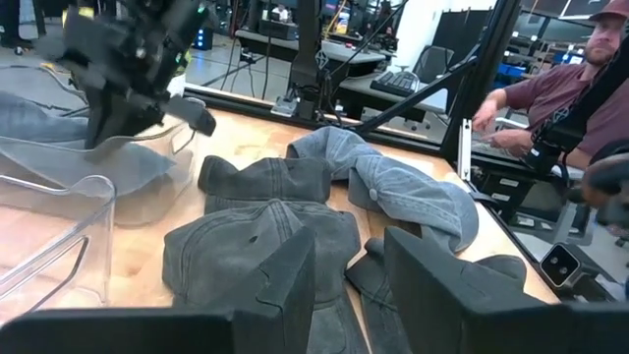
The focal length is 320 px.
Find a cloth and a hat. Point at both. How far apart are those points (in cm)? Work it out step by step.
Cloth: at (366, 274), depth ≈ 31.5 cm
Hat: at (394, 190), depth ≈ 40.5 cm
Offset across the image ≈ 9.5 cm
Depth offset = 40.5 - 31.5 = 9.0 cm
Straight-line distance = √(offset across the image² + depth offset²) = √(9.5² + 9.0²) = 13.1 cm
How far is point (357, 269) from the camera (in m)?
0.32
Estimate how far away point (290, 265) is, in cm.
7.6
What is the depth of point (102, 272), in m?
0.28
